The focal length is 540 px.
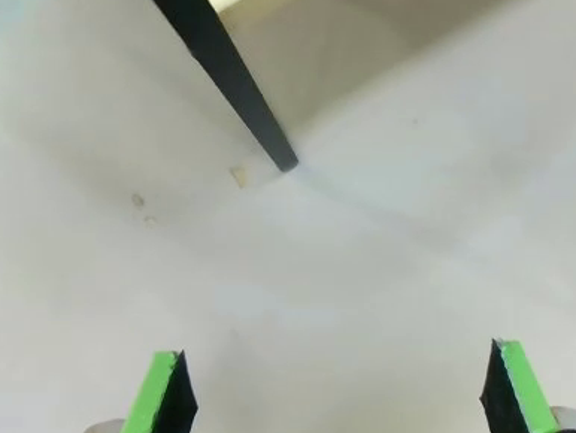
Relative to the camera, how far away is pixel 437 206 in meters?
0.27

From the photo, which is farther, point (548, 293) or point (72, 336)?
point (72, 336)

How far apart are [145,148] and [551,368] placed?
0.25 metres

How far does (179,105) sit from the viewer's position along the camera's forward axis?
30.3 centimetres

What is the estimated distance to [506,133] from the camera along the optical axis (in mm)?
272

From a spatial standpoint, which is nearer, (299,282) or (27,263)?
(299,282)

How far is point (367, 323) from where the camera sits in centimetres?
27.2

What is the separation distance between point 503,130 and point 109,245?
0.747 feet

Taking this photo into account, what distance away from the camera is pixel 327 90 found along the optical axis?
0.29m

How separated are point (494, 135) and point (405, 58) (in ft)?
0.21

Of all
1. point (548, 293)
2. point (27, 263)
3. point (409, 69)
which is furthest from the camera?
point (27, 263)

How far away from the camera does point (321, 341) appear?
0.27 m

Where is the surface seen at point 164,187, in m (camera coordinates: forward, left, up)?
(0.298, 0.069, 0.016)

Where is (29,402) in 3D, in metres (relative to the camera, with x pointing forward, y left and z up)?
(0.294, 0.160, -0.114)

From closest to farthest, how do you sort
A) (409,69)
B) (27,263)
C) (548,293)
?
(548,293) → (409,69) → (27,263)

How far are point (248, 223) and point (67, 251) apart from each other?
111 millimetres

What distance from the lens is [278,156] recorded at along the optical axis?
26.1 cm

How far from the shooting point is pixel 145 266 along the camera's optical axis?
0.29m

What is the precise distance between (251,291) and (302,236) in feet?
0.13

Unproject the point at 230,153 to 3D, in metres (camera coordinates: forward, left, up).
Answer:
(0.294, 0.032, 0.034)

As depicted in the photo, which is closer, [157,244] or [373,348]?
[373,348]

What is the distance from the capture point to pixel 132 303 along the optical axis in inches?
11.50

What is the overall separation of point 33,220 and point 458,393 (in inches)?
10.38
